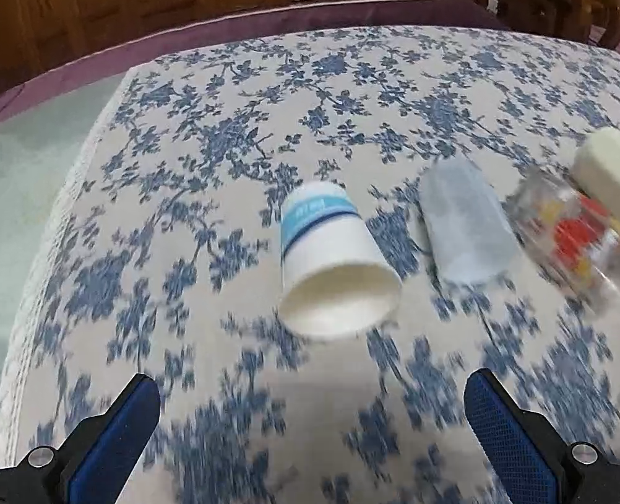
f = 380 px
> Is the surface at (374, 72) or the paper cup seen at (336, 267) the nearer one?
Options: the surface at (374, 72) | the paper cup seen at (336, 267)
the paper cup seen at (336, 267)
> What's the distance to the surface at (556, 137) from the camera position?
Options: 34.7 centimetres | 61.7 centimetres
34.7 centimetres
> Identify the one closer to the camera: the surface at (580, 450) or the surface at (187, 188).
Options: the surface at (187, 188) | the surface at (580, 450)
the surface at (580, 450)
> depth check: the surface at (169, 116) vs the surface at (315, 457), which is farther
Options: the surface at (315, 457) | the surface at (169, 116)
the surface at (169, 116)
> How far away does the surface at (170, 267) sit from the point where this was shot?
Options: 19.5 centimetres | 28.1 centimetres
28.1 centimetres
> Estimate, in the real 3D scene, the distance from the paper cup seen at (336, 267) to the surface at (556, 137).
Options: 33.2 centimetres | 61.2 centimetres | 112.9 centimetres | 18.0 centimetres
33.2 centimetres
